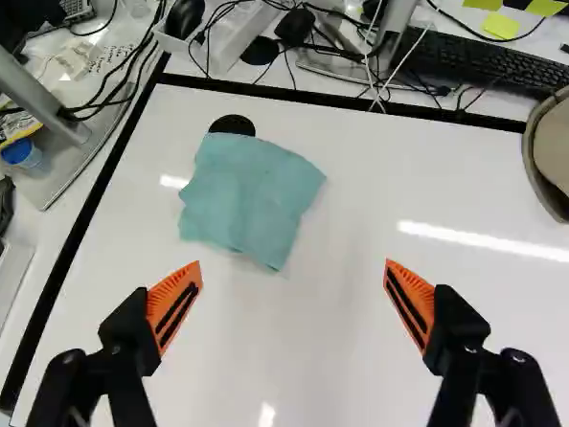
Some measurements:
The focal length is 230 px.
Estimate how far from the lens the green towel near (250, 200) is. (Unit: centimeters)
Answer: 35.6
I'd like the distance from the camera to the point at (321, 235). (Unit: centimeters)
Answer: 36.3
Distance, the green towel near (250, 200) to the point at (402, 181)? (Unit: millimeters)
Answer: 263
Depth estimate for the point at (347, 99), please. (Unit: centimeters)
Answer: 45.3
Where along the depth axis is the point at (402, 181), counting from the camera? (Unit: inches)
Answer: 15.5
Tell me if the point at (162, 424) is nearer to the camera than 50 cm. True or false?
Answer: true
